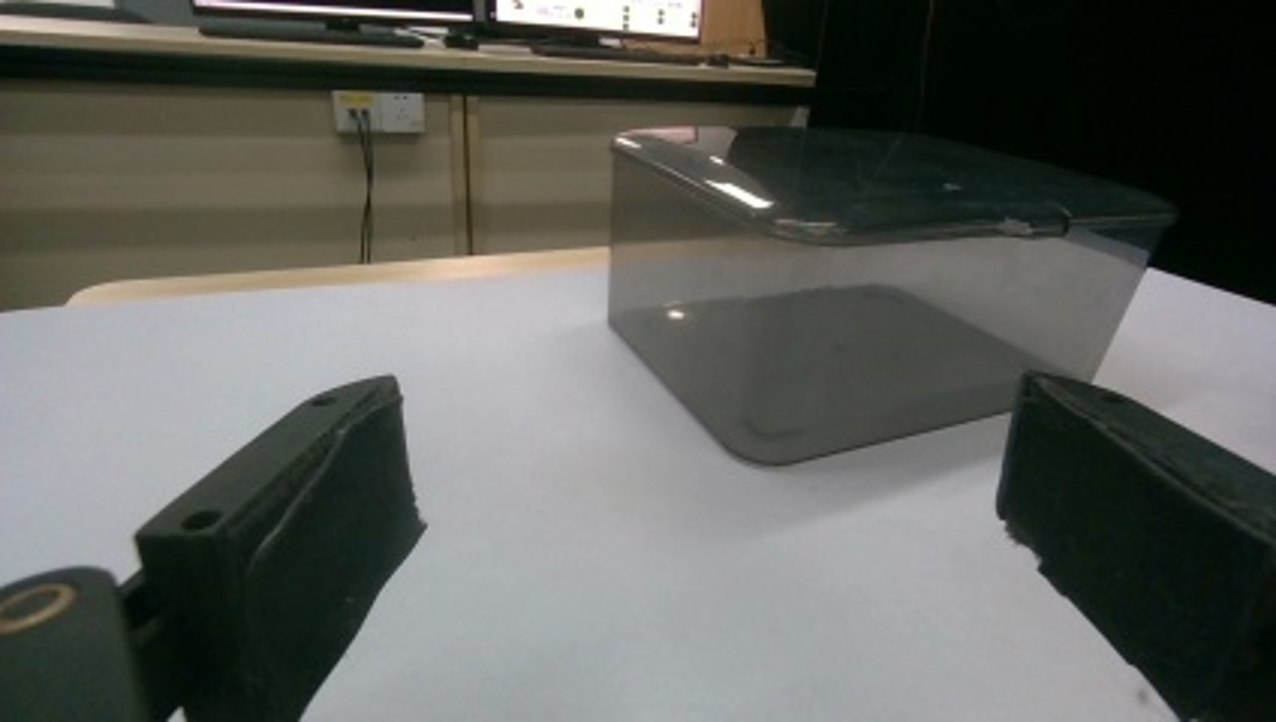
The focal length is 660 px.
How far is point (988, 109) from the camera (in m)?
1.415
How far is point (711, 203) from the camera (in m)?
0.252
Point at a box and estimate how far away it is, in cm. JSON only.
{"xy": [859, 284], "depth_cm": 23.4}
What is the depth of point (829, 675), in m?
0.181
